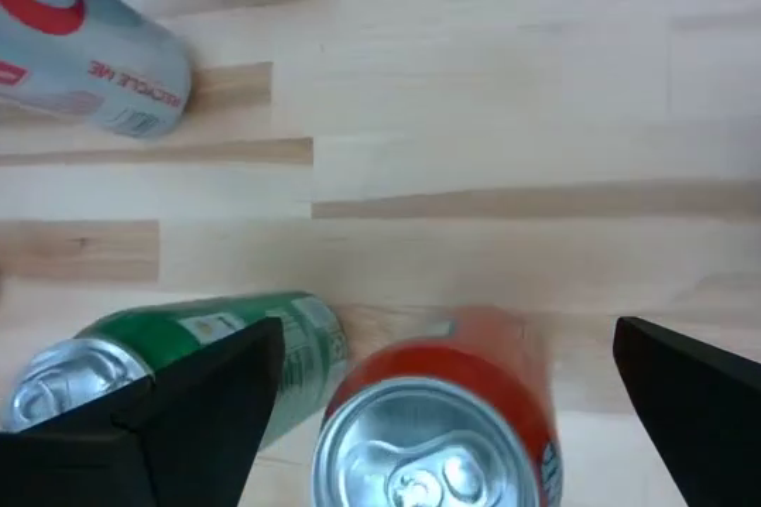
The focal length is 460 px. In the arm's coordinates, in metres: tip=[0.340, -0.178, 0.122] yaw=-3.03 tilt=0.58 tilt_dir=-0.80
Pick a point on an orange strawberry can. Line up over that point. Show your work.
Orange strawberry can: at (438, 422)
Where the gripper would land: (472, 333)
Gap right in the image ≈ -0.001 m
Gap up in the image ≈ -0.018 m
Image right, in the arm's axes = (cos(yaw), sin(yaw)) = (cos(-3.03), sin(-3.03)) = (-0.994, -0.111)
Image up, in the arm's axes = (-sin(yaw), cos(yaw)) = (0.111, -0.994)
Move = gap right × image right + gap up × image up = -0.001 × (-0.994, -0.111) + (-0.018) × (0.111, -0.994) = (-0.001, 0.018) m
Target = tip + move = (0.340, -0.178) + (-0.001, 0.018) = (0.339, -0.160) m
Distance to move = √((-0.001)² + 0.018²) = 0.018 m
Lined up already (within 0.02 m)? 0.018 < 0.02, so yes
